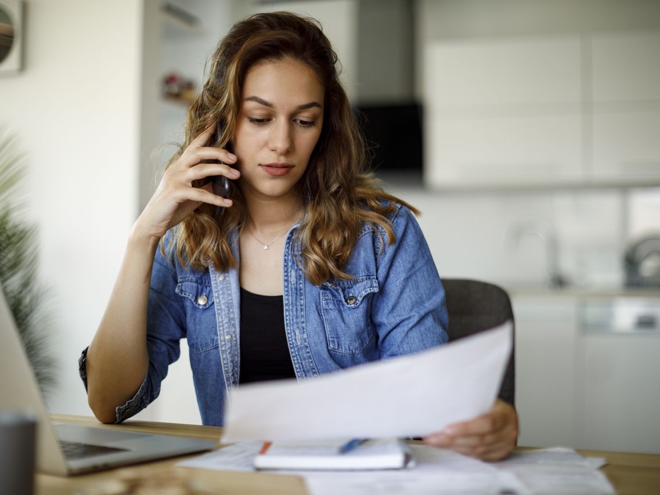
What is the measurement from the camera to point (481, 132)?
3.71 meters

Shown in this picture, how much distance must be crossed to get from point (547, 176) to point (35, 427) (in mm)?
3509

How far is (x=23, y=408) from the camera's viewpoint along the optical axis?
69 cm

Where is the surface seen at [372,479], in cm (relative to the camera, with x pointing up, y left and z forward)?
(-25, -5, 72)

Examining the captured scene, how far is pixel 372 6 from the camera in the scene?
411 centimetres

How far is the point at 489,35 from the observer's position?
13.3 ft

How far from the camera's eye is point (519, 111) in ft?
12.0

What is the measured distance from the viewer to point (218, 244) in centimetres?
140

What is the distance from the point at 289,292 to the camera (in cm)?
134

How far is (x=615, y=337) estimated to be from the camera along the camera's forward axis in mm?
3245

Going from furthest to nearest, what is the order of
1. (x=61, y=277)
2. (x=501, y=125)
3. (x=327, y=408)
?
1. (x=501, y=125)
2. (x=61, y=277)
3. (x=327, y=408)

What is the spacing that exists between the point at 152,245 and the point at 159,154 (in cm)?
175

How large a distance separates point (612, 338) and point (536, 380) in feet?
1.41

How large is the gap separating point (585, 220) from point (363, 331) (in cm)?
301

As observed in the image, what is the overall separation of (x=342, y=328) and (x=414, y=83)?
10.5ft

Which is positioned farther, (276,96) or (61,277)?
(61,277)

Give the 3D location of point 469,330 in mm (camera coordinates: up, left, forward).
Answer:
(-186, -313, 1469)

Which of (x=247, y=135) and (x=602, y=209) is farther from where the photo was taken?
(x=602, y=209)

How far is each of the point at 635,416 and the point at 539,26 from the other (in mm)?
2324

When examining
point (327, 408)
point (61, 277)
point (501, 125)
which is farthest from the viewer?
point (501, 125)

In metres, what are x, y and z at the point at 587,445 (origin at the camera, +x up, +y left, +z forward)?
(-0.99, -1.28, 3.25)

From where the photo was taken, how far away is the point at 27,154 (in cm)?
302

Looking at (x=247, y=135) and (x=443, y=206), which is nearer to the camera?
(x=247, y=135)
